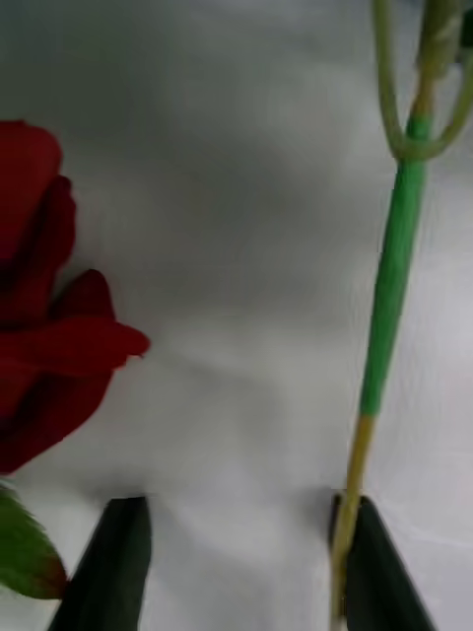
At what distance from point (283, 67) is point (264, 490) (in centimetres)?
9.8

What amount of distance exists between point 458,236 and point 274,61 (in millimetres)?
53

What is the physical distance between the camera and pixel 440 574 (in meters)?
0.104

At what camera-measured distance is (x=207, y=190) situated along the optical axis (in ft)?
0.274

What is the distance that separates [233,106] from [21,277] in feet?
0.193

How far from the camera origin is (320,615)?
0.110 m

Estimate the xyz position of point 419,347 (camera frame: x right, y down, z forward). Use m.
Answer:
(0.043, 0.007, 0.089)

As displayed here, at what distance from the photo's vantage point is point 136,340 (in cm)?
9.2

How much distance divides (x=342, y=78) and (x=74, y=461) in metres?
0.110

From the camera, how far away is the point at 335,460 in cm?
9.8

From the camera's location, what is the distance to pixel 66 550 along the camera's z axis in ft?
0.360

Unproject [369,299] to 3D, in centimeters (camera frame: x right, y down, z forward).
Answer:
(3.1, -0.4, 8.7)

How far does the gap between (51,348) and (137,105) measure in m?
0.055

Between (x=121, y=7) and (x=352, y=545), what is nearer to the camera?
(x=121, y=7)

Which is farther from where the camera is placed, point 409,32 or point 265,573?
point 265,573

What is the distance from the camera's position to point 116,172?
0.083 m

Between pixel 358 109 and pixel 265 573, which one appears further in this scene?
pixel 265 573

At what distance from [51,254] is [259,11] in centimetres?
6.5

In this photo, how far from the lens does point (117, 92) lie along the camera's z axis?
0.261ft

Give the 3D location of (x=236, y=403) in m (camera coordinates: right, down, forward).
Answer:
(0.001, 0.021, 0.095)

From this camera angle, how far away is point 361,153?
0.080m
